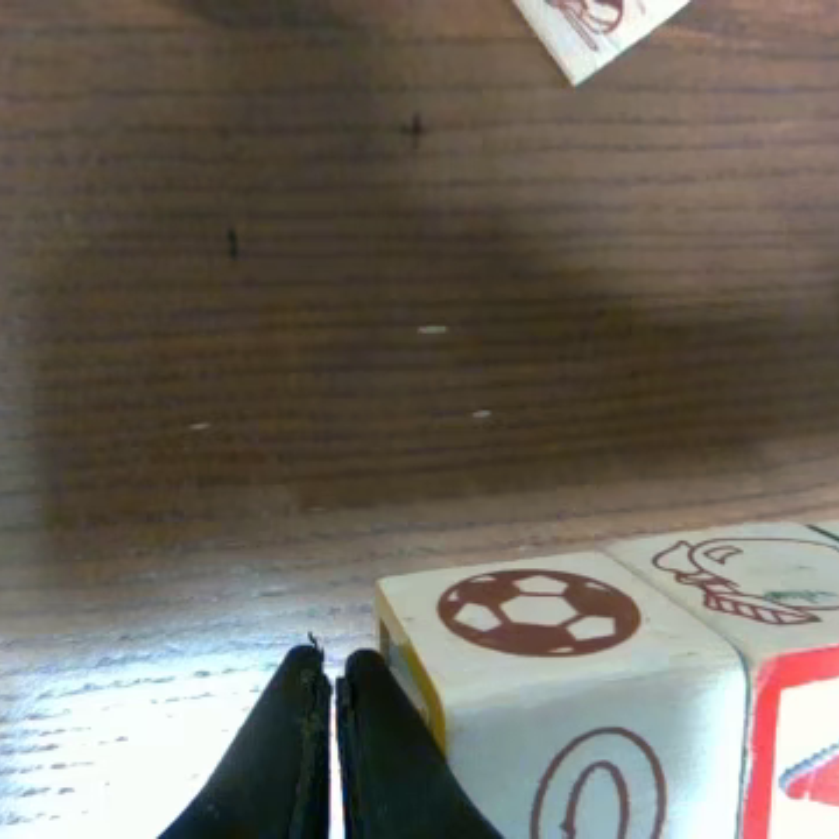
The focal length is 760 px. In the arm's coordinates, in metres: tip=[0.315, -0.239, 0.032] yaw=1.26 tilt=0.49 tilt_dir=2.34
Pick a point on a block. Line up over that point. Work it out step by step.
Block: pixel (574, 686)
Where the gripper would land: (278, 606)
Offset right in the picture ≈ 0.018 m
Offset up in the picture ≈ 0.009 m, ignoring height (the point only appears below the landing spot because of the viewpoint)
Picture right, in the arm's axes = (cos(yaw), sin(yaw)) = (cos(1.26), sin(1.26)) = (0.306, 0.952)
Picture up, in the arm's axes = (-sin(yaw), cos(yaw)) = (-0.952, 0.306)
Move = offset right × picture right + offset up × picture up = 0.018 × (0.306, 0.952) + 0.009 × (-0.952, 0.306) = (-0.003, 0.020) m
Goal = tip + move = (0.315, -0.239) + (-0.003, 0.020) = (0.312, -0.219) m
Distance to move = √((-0.003)² + 0.020²) = 0.02022 m
Lined up to begin with (within 0.02 m)? 0.02022 ≥ 0.02, so no
